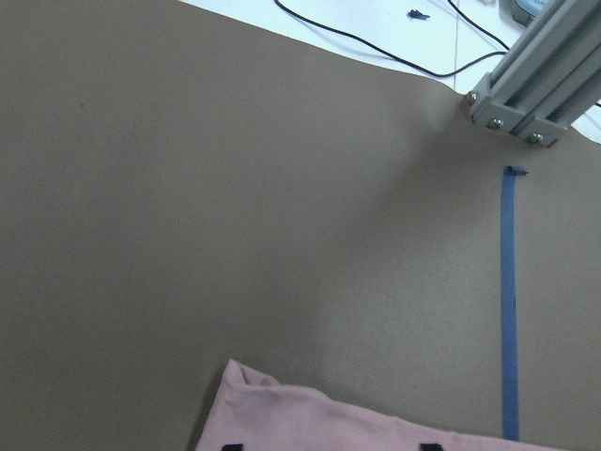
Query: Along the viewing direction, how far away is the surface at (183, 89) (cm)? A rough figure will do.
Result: Around 29 cm
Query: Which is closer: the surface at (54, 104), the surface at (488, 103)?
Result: The surface at (54, 104)
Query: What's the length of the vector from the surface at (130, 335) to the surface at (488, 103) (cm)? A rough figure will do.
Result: Around 29 cm
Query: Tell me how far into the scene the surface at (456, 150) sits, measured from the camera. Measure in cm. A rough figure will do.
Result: Around 32 cm
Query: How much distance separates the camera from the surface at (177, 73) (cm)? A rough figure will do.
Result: Around 29 cm
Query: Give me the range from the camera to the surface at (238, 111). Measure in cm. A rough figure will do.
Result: Around 29 cm
